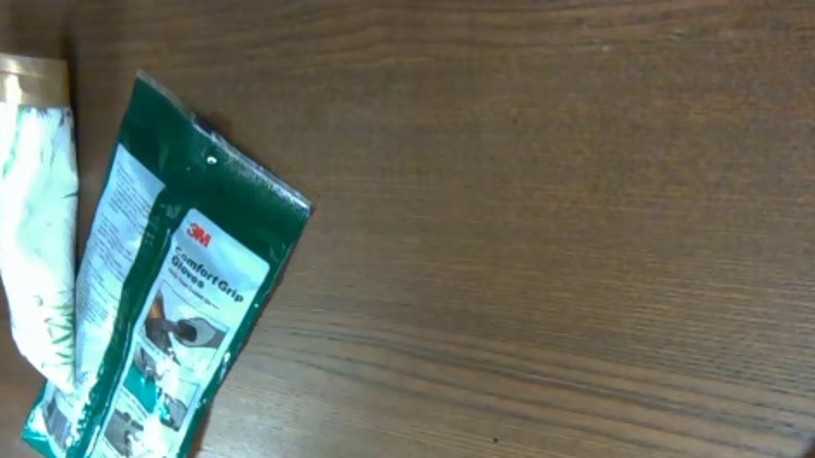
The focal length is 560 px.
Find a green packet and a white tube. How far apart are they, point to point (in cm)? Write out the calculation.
Green packet: pixel (198, 225), depth ≈ 32.1 cm
White tube: pixel (21, 113), depth ≈ 31.6 cm
Difference in the image plane ≈ 11.8 cm
Depth difference = 32.1 − 31.6 = 0.5 cm
Straight-line distance = √(difference in the image plane² + depth difference²) = √(11.8² + 0.5²) = 11.8 cm
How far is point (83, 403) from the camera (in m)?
0.387
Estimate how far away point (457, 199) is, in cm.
26.6
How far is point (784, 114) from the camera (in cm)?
20.9
